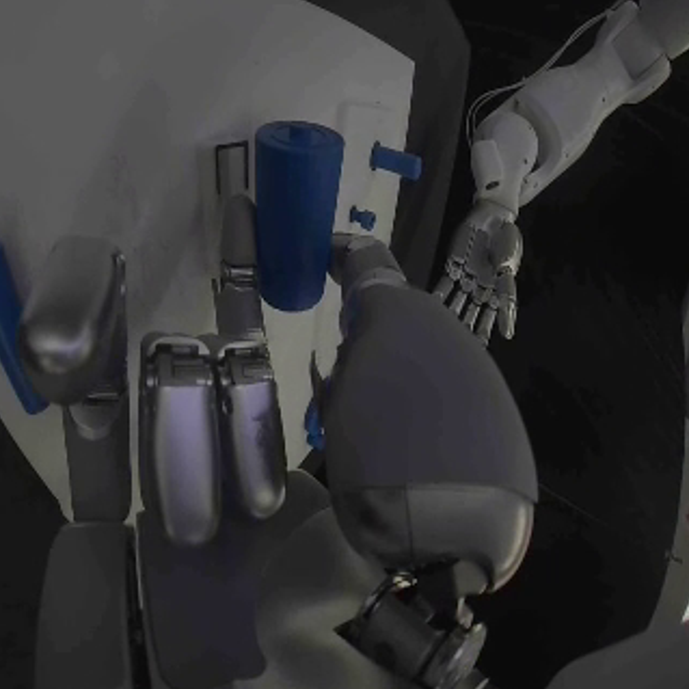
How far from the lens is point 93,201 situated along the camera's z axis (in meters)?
0.074

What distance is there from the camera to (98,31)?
0.050m

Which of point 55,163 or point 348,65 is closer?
point 55,163

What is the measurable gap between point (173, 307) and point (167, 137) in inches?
2.59

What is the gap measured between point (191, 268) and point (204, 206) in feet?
0.085

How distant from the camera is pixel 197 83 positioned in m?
0.093

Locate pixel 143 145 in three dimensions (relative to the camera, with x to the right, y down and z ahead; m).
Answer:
(-0.077, -0.062, 0.084)

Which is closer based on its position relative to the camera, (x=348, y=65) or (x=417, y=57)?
(x=348, y=65)

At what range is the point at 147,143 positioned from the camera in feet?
0.279

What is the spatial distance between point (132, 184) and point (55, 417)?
0.292ft

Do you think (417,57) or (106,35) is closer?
(106,35)

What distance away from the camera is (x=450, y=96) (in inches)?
17.42

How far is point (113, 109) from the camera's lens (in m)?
0.067

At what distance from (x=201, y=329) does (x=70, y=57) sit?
123 millimetres

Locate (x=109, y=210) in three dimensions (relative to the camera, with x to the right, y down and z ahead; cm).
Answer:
(-8.8, -4.0, 8.1)

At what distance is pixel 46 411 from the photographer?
0.078m

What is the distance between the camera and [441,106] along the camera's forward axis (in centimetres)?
41.4
